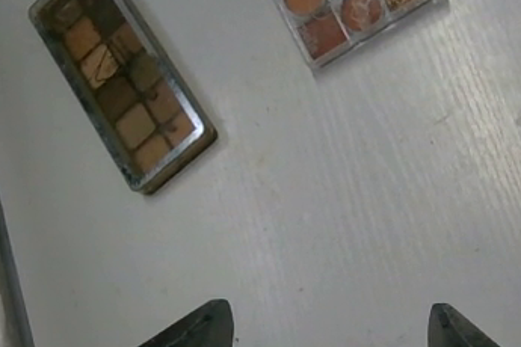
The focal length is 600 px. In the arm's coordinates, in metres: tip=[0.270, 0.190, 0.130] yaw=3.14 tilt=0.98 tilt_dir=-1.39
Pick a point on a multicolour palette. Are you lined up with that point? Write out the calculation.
Multicolour palette: pixel (144, 110)
Spot straight below the gripper: (410, 307)
Error right in the picture ≈ -0.136 m
Error up in the picture ≈ 0.100 m
Picture right, in the arm's axes = (cos(yaw), sin(yaw)) = (cos(3.14), sin(3.14)) = (-1.000, 0.002)
Picture up, in the arm's axes = (-sin(yaw), cos(yaw)) = (-0.002, -1.000)
Move = error right × picture right + error up × picture up = -0.136 × (-1.000, 0.002) + 0.100 × (-0.002, -1.000) = (0.136, -0.100) m
New position = tip + move = (0.270, 0.190) + (0.136, -0.100) = (0.406, 0.090) m
Distance to move = √(0.136² + (-0.100)²) = 0.169 m
Lined up (within 0.02 m)? 0.169 ≥ 0.02, so no
